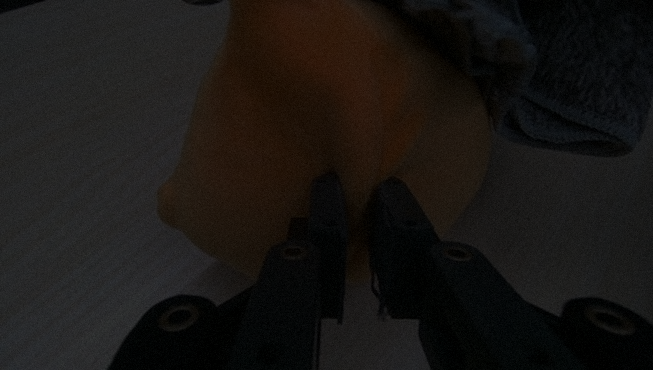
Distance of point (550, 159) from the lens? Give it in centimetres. 24.2 centimetres.
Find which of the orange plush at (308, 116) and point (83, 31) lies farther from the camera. Point (83, 31).
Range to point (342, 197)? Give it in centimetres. 9.1 centimetres.
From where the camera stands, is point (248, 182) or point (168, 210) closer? Point (248, 182).
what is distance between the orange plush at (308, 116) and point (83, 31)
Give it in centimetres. 31.2 centimetres.
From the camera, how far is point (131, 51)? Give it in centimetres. 28.1 centimetres.
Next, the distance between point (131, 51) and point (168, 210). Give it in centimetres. 20.7 centimetres.
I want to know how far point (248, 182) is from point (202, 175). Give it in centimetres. 1.9 centimetres.
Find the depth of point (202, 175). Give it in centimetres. 11.2 centimetres.
